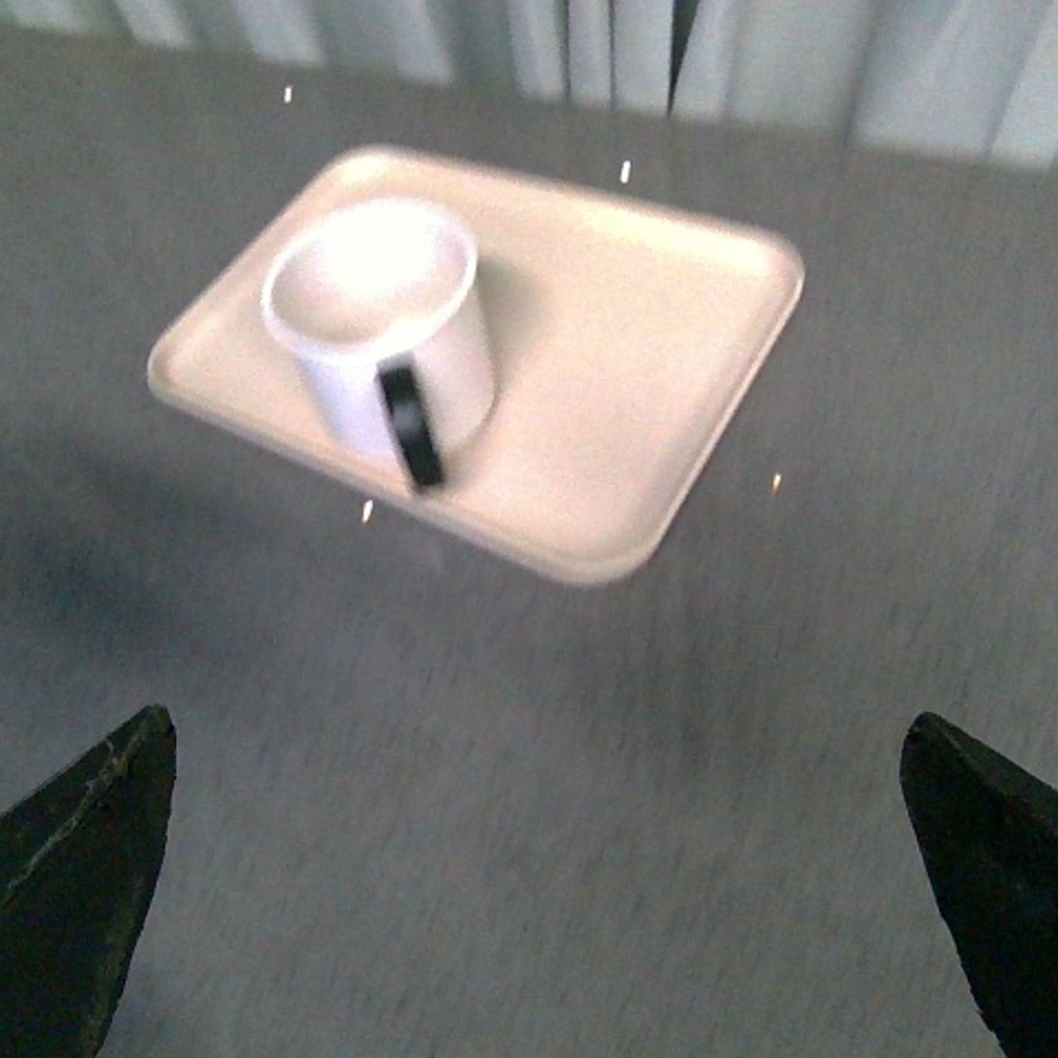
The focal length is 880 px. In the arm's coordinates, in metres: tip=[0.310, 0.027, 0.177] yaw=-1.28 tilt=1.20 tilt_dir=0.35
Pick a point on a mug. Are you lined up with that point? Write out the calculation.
Mug: pixel (371, 298)
Going straight down, the gripper lands at: (588, 1052)
Offset right in the image ≈ -0.082 m
Offset up in the image ≈ 0.309 m
Image right, in the arm's axes = (cos(yaw), sin(yaw)) = (cos(-1.28), sin(-1.28)) = (0.287, -0.958)
Image up, in the arm's axes = (-sin(yaw), cos(yaw)) = (0.958, 0.287)
Move = offset right * image right + offset up * image up = -0.082 * (0.287, -0.958) + 0.309 * (0.958, 0.287) = (0.272, 0.167) m
Goal = tip + move = (0.310, 0.027) + (0.272, 0.167) = (0.582, 0.194) m
Distance to move = sqrt(0.272^2 + 0.167^2) = 0.319 m
Lined up (within 0.02 m)? 0.319 >= 0.02, so no
